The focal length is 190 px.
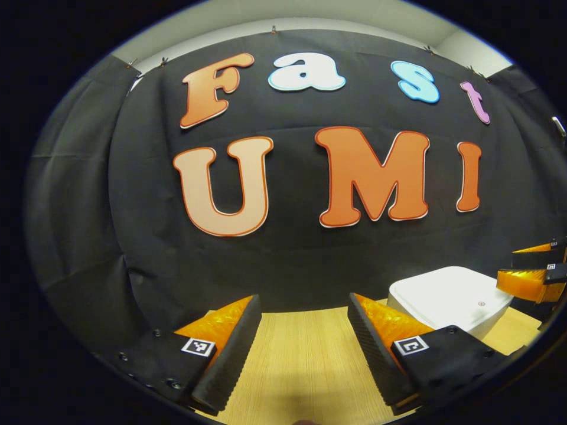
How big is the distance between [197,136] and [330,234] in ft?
1.684

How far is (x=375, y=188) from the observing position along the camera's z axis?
47.1cm

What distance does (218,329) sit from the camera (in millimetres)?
86

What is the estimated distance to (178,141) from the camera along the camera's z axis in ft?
1.616

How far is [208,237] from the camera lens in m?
0.545

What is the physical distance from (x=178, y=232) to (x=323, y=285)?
511 mm

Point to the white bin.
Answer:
[447,298]

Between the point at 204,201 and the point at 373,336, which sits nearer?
the point at 373,336

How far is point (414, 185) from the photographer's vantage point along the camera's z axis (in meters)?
0.453

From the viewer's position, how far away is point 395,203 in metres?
0.473

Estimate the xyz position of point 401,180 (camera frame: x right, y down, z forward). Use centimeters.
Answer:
(33.5, -10.6, 45.6)

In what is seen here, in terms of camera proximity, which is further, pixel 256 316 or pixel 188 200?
pixel 188 200

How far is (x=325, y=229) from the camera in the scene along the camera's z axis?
20.34 inches

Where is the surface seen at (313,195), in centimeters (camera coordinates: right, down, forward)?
(8.0, -5.3, 49.5)

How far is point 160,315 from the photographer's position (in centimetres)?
47.8

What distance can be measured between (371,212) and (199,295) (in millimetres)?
676

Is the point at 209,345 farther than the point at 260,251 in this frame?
No

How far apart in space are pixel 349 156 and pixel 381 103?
0.225 metres
